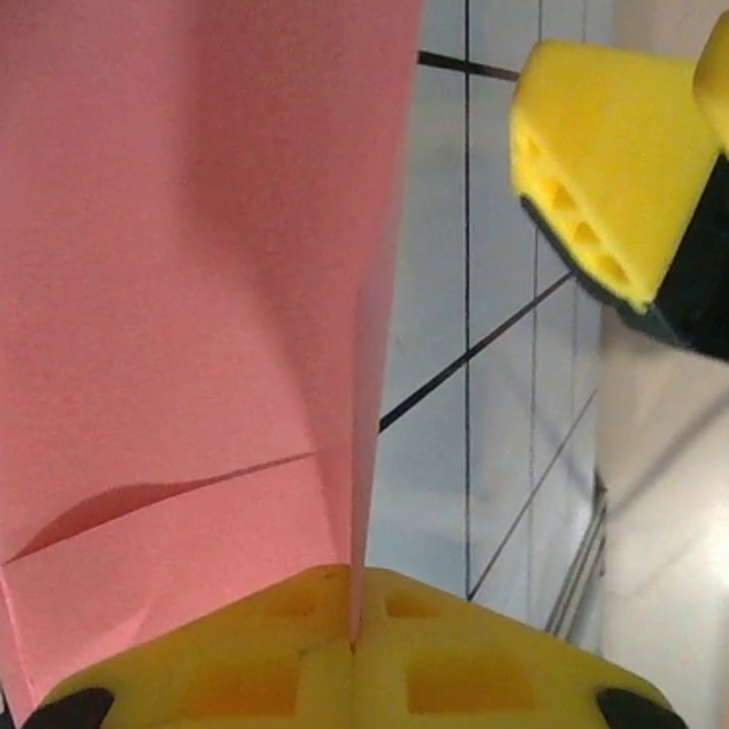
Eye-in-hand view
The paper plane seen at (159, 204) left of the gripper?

yes

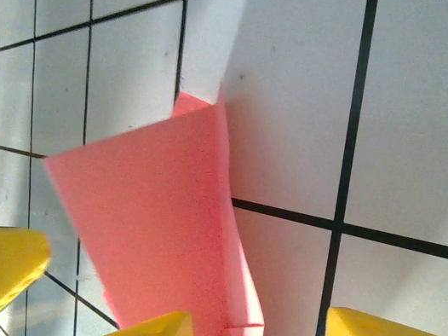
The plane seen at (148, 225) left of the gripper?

yes

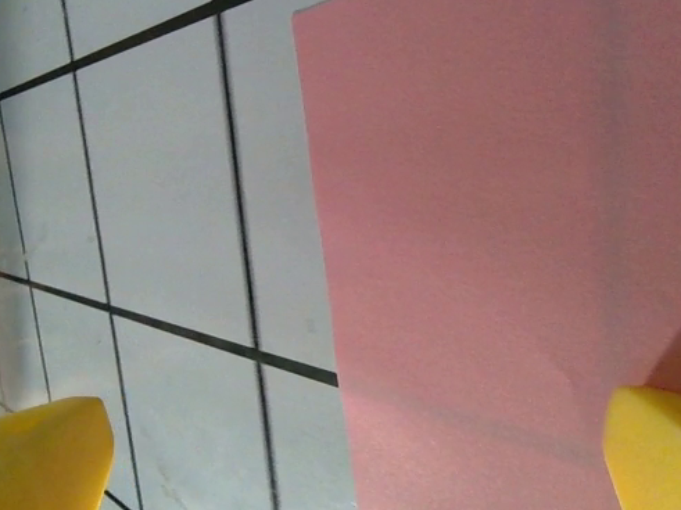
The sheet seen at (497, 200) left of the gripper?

no

